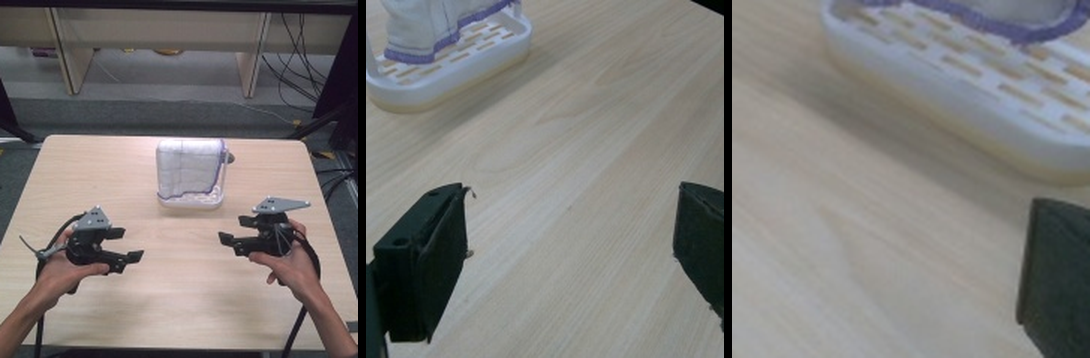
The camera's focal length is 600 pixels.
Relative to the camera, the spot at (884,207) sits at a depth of 25.8 cm.
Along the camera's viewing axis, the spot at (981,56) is 29.9 cm out.
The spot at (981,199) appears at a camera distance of 26.2 cm.
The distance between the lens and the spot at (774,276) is 23.6 cm.
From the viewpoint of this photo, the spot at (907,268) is 24.1 cm away.
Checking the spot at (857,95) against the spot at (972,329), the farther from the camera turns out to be the spot at (857,95).
